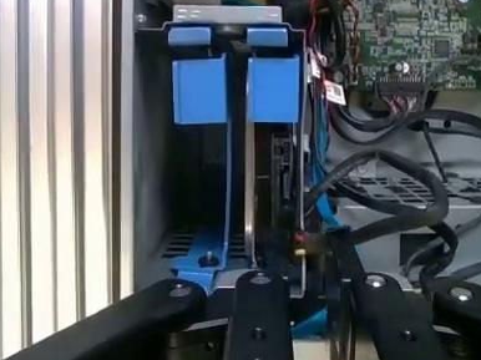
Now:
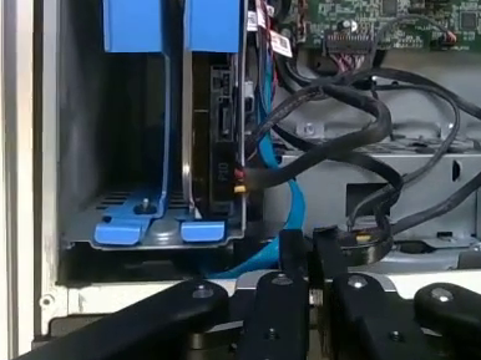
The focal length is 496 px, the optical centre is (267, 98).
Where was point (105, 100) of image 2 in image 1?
[168, 150]
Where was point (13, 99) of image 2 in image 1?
[81, 139]
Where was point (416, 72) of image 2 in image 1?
[469, 112]
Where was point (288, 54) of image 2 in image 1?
[342, 101]
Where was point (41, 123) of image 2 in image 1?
[119, 193]
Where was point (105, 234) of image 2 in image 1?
hidden
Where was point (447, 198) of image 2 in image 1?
out of view
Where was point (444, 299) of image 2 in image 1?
on the gripper
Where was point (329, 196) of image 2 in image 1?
[383, 245]
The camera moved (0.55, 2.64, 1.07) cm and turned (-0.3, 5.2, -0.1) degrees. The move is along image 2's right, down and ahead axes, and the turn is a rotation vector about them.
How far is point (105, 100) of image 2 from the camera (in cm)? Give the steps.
Same point in image 1: (168, 150)
Lens distortion: small
Corrected for the turn = (168, 150) rotated by (0.3, -5.2, 0.1) degrees = (120, 148)
Parallax in y = 148 - 100 = 48 px
Pixels from centre = 148 - 98 = 50 px
Depth = (focal length × move down - pixels from centre × move ahead) / parallax = (496 × 2.64 - 50 × 1.07) / 48 = (1309.44 - 53.5) / 48 = 1255.94 / 48 = 26.2 cm
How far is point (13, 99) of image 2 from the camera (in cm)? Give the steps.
Same point in image 1: (81, 139)
Lens distortion: small
Corrected for the turn = (81, 139) rotated by (0.3, -5.2, 0.1) degrees = (28, 138)
Parallax in y = 138 - 99 = 39 px
Pixels from centre = 138 - 98 = 40 px
Depth = (focal length × move down - pixels from centre × move ahead) / parallax = (496 × 2.64 - 40 × 1.07) / 39 = (1309.44 - 42.8) / 39 = 1266.64 / 39 = 32.5 cm
